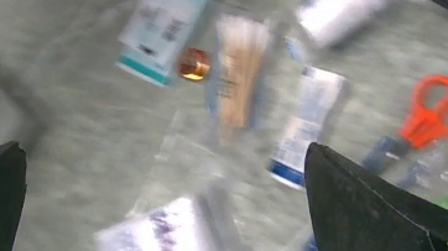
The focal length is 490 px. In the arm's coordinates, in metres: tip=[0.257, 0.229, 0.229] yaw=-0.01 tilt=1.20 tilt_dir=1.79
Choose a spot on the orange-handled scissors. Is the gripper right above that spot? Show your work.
Orange-handled scissors: at (438, 108)
Spot straight below the gripper: (340, 191)
Error right in the image: about 0.066 m
Error up in the image: about 0.049 m
Image right, in the arm's axes = (cos(yaw), sin(yaw)) = (cos(-0.01), sin(-0.01)) = (1.000, -0.010)
Image up, in the arm's axes = (-sin(yaw), cos(yaw)) = (0.010, 1.000)
Move = error right * image right + error up * image up = 0.066 * (1.000, -0.010) + 0.049 * (0.010, 1.000) = (0.066, 0.048) m
Goal = tip + move = (0.257, 0.229) + (0.066, 0.048) = (0.323, 0.277) m
Length of the move = sqrt(0.066^2 + 0.048^2) = 0.082 m
Lined up (within 0.02 m)? 0.082 >= 0.02, so no
